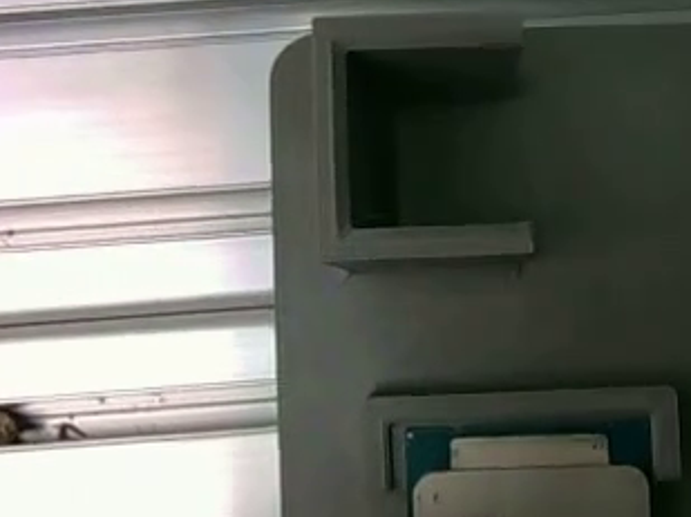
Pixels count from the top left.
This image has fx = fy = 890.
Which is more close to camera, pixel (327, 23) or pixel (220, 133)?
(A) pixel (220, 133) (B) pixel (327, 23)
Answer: (B)
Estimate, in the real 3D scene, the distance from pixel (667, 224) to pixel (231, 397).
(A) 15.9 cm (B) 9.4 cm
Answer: (B)
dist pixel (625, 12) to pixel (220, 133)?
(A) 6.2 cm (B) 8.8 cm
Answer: (B)
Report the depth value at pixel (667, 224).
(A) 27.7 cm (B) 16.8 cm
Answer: (B)
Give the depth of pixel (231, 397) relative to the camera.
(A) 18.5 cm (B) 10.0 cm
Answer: (A)
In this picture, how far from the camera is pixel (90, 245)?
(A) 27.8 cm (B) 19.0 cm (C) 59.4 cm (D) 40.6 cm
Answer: (B)
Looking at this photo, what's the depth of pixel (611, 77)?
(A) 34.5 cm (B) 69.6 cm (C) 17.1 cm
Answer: (C)
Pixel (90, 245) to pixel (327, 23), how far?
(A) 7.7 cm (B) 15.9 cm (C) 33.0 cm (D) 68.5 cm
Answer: (A)
